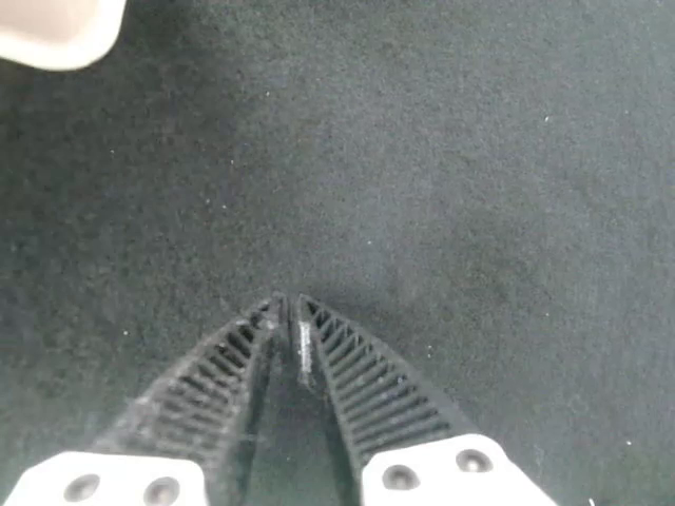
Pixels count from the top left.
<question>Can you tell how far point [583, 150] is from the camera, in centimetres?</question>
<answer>~19.6 centimetres</answer>
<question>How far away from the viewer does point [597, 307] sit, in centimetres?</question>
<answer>~18.7 centimetres</answer>
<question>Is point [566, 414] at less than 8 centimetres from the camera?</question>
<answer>no</answer>
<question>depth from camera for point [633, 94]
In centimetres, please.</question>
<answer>~20.8 centimetres</answer>
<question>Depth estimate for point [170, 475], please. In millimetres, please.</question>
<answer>~74 millimetres</answer>
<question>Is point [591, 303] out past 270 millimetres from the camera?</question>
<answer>no</answer>
